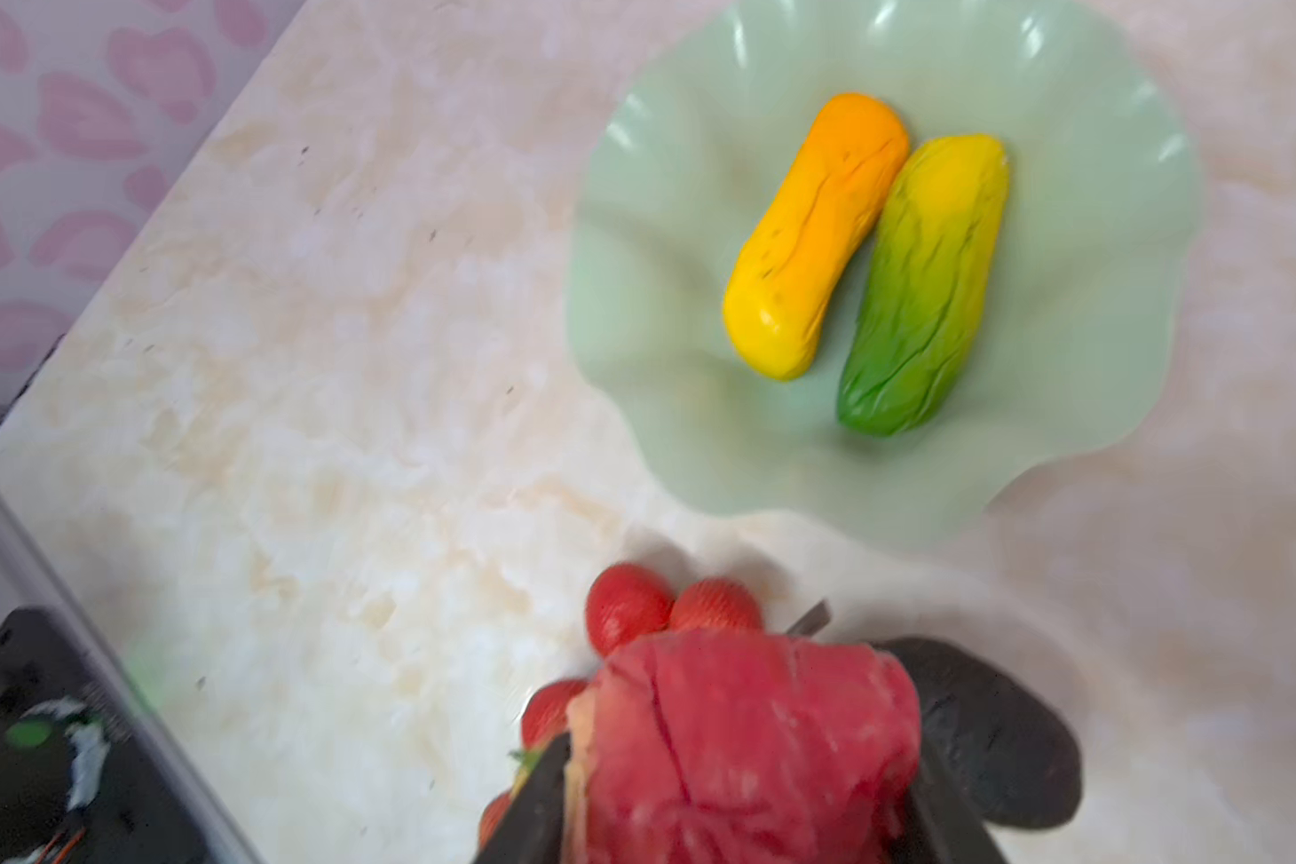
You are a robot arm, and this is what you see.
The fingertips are 0.159 m off the tabletop.
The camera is 0.260 m above the tabletop.
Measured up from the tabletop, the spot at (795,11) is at 0.057 m.
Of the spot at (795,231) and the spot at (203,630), the spot at (203,630) is lower.
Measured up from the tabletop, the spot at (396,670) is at 0.000 m.
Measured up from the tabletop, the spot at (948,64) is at 0.040 m.
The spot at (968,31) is 0.050 m above the tabletop.
